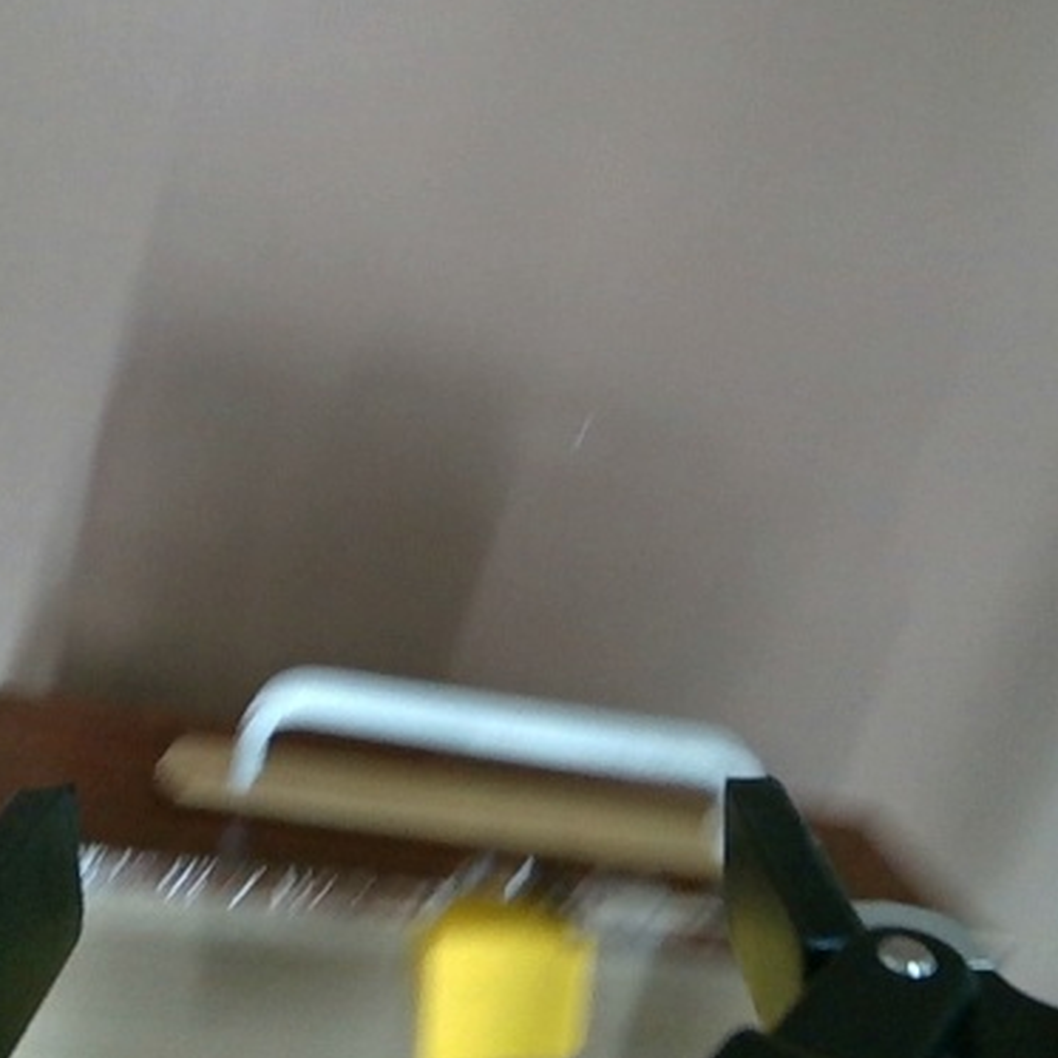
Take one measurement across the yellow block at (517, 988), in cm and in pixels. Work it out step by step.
Real size ≈ 5.1 cm
Edge pixels: (417, 986), (590, 990)
Apparent size = √((590 − 417)² + (990 − 986)²) = 173 px
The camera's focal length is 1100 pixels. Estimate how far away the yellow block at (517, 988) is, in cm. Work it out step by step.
Distance from the camera = focal length × real size ÷ apparent size = 1100 × 5.1 ÷ 173 = 32.4 cm
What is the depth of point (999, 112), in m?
0.47
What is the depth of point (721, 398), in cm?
47.8
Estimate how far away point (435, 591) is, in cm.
47.6
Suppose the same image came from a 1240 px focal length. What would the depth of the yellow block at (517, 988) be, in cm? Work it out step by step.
Distance from the camera = focal length × real size ÷ apparent size = 1240 × 5.1 ÷ 173 = 36.6 cm
